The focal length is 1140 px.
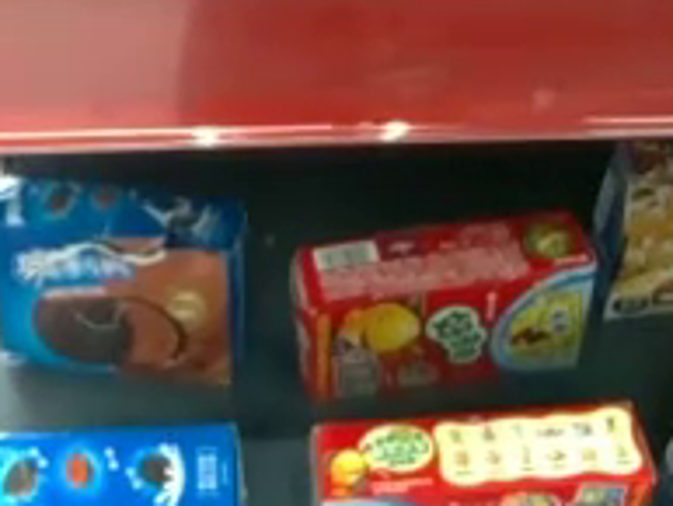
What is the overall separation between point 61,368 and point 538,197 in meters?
0.280

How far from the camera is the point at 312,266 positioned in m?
0.575

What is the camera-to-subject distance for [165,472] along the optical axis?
1.640 ft

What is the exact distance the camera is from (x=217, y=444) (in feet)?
1.659

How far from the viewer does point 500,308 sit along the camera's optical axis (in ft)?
1.928

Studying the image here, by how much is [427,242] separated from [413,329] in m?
0.045

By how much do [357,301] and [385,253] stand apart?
31 mm

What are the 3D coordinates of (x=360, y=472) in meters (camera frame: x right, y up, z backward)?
(0.010, -0.097, -0.511)

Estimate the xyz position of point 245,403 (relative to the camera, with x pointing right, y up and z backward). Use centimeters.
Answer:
(-4.9, -7.9, -60.8)

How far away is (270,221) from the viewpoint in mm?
625

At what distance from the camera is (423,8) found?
246 millimetres

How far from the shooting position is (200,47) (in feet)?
0.809

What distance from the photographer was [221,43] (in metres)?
0.247

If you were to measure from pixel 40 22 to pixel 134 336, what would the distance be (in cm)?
37.4

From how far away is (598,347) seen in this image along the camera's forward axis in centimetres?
63.8

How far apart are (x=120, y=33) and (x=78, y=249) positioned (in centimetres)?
34.3

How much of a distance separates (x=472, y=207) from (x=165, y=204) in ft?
0.567

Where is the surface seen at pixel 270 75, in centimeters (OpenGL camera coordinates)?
(-1.5, 4.0, -25.1)
